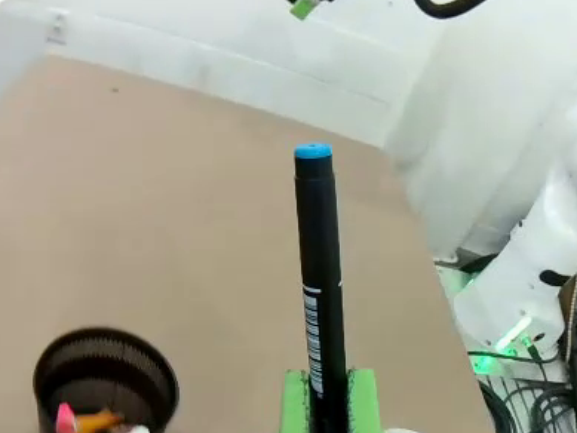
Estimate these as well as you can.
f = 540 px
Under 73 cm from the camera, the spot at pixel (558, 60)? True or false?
false

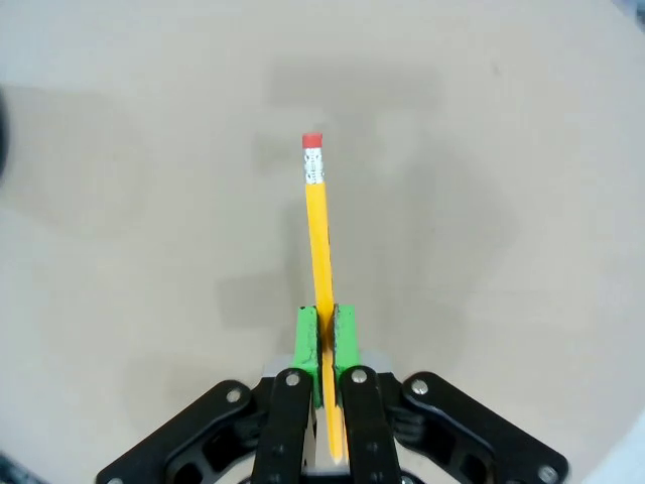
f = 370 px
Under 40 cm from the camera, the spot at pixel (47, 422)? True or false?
true

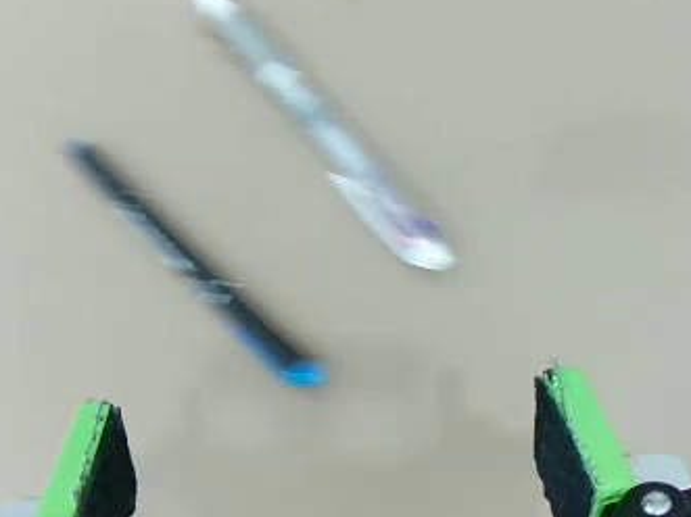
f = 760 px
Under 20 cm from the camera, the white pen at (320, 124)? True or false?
false

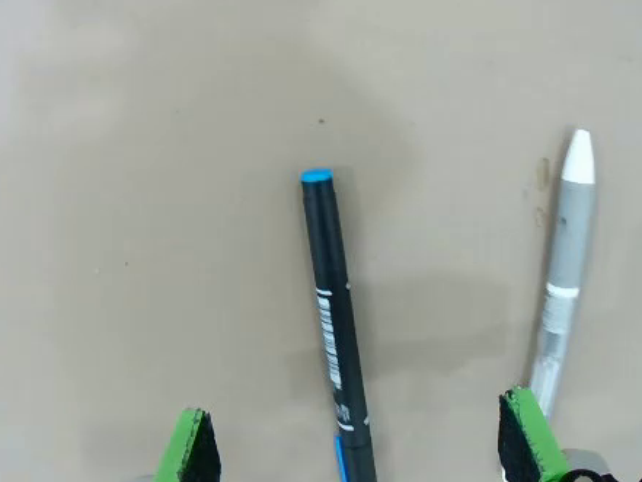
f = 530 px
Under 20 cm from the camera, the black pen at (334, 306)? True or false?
true

